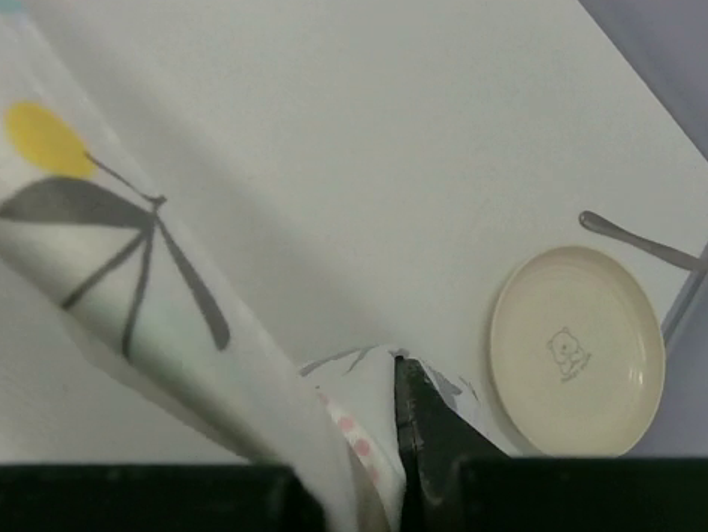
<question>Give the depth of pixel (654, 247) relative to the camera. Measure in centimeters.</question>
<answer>59.5 centimeters, roughly.</answer>
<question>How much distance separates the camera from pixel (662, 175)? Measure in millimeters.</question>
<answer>617 millimeters or so.</answer>
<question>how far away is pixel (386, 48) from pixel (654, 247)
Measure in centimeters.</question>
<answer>That's roughly 34.2 centimeters.</answer>
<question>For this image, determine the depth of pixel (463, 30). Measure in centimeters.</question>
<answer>Somewhere near 55.3 centimeters.</answer>
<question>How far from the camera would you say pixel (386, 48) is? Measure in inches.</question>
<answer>The depth is 20.4 inches.</answer>
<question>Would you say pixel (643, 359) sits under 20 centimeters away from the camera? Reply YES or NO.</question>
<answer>NO</answer>
